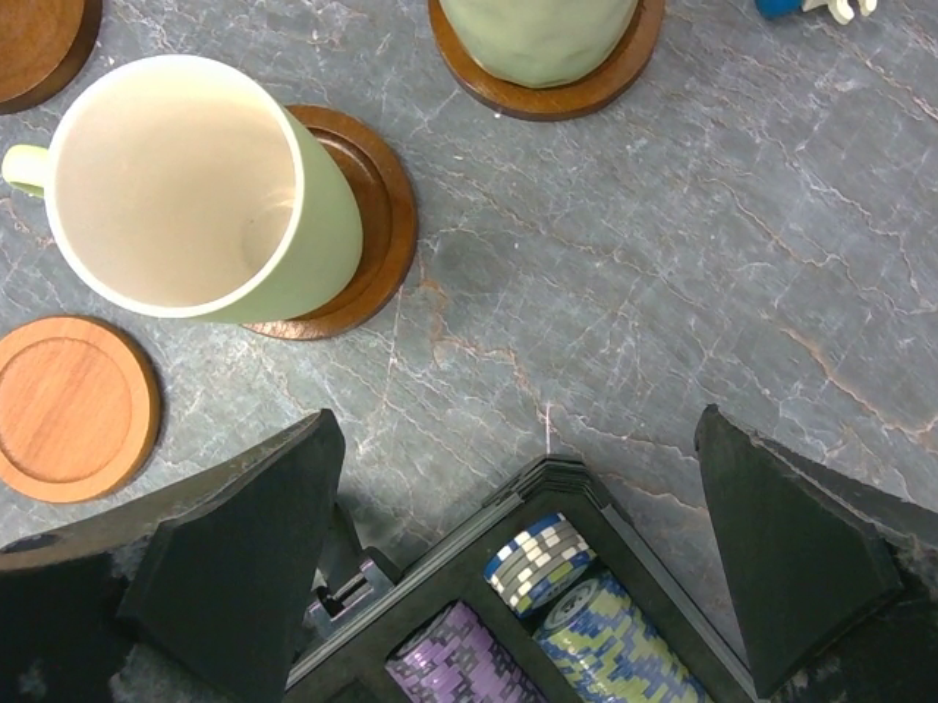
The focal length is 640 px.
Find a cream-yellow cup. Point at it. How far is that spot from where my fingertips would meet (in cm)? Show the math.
Where the fingertips would meet: pixel (517, 425), depth: about 15.0 cm
Cream-yellow cup: pixel (192, 189), depth: about 25.1 cm
Ahead = object depth - fingertip depth = 25.1 - 15.0 = 10.1 cm
Right of the fingertips: about -13.1 cm
Down from the fingertips: about -8.2 cm
Straight-line distance = sqrt(ahead^2 + right^2 + down^2) = sqrt(10.1^2 + (-13.1)^2 + (-8.2)^2) = 18.5 cm
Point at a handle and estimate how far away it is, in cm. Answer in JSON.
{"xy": [24, 164], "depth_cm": 20.9}
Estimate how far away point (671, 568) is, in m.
0.298
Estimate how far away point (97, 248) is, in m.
0.201
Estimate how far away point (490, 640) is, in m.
0.245
